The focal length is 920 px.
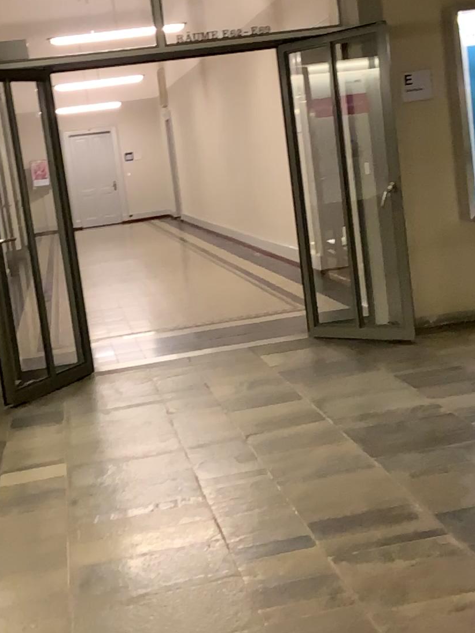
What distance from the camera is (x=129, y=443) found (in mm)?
4694

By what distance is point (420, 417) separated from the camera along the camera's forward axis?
4594 millimetres

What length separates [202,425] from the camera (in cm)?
483

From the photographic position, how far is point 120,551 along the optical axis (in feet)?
11.3

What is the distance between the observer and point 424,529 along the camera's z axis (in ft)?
11.0

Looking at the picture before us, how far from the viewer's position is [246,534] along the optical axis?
348 cm
